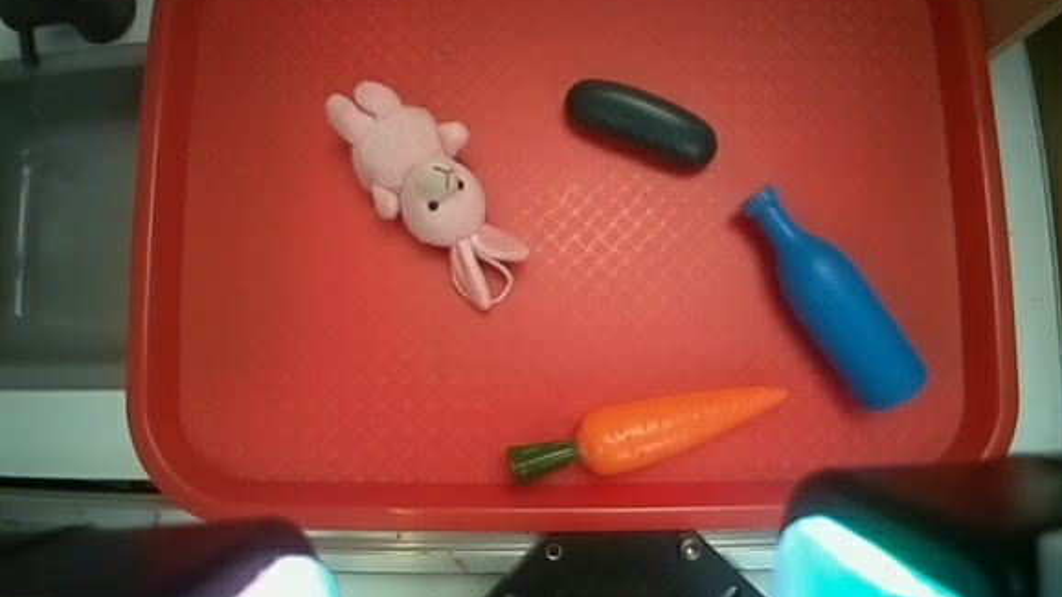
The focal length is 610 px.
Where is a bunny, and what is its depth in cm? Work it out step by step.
Pixel: (414, 177)
Endpoints: (375, 83), (490, 305)
Span in the image = sqrt((490 - 375)^2 + (305 - 83)^2) = 250 px
True span: about 10.6 cm
Depth = focal length * true span / span in the image = 610 * 10.6 / 250 = 25.9 cm
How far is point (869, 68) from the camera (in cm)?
28.9
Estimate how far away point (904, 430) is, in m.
0.274
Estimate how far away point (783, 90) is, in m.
0.288
